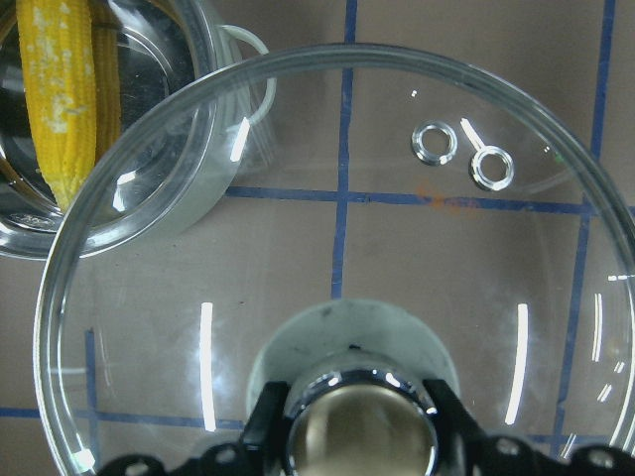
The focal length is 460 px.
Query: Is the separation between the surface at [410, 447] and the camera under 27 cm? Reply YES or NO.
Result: YES
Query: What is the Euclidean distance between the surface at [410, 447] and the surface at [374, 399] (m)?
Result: ~0.015 m
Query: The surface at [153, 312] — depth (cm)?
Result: ~45.6 cm
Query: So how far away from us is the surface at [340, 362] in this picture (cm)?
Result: ~13.3 cm
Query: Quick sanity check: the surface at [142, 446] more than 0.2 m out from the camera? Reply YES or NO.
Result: YES
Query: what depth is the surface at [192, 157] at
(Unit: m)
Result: ~0.311 m
